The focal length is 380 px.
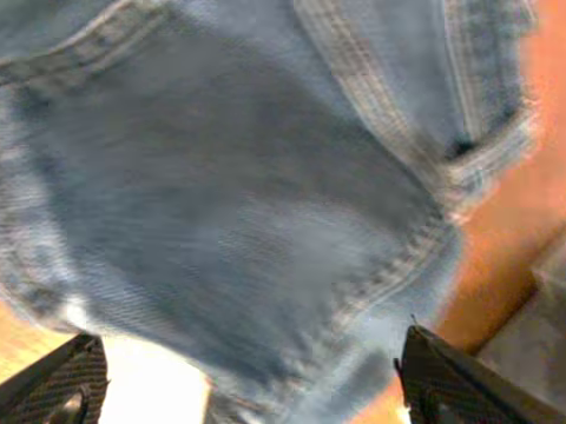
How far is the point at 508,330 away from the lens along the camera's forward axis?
13.26 inches

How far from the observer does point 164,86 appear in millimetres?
178

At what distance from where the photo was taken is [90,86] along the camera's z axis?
164 millimetres

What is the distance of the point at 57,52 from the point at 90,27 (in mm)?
17

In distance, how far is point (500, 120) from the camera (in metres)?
0.264

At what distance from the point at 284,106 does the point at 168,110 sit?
62mm

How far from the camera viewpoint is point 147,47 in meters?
0.170

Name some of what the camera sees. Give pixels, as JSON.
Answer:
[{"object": "jeans", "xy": [221, 189]}]

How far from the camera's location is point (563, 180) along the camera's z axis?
0.329 metres

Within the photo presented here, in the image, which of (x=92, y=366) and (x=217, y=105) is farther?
(x=217, y=105)

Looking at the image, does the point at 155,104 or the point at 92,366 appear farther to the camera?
the point at 155,104

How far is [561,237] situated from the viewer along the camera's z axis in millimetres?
350

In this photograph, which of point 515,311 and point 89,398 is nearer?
point 89,398

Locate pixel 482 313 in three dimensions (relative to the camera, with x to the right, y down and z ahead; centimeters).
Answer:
(16.7, 8.6, 33.1)

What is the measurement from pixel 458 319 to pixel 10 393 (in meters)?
0.325

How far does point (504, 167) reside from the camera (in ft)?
0.950

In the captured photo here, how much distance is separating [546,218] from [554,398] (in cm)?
14.2

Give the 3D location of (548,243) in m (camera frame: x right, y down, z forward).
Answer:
(0.230, 0.027, 0.346)
